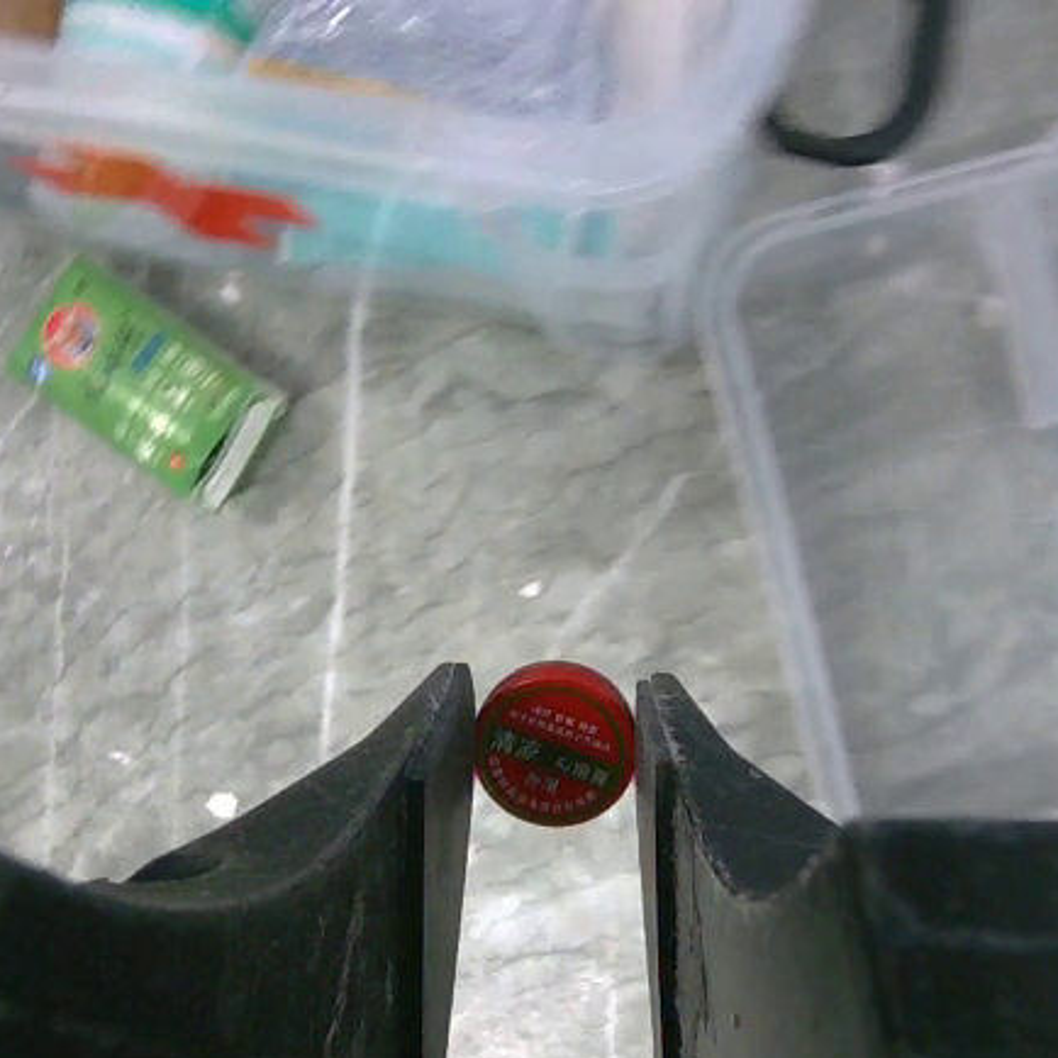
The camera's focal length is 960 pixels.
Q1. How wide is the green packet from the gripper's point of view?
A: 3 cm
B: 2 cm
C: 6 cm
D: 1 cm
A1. A

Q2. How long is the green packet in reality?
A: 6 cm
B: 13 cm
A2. A

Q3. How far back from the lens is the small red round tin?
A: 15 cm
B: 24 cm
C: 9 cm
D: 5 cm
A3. A

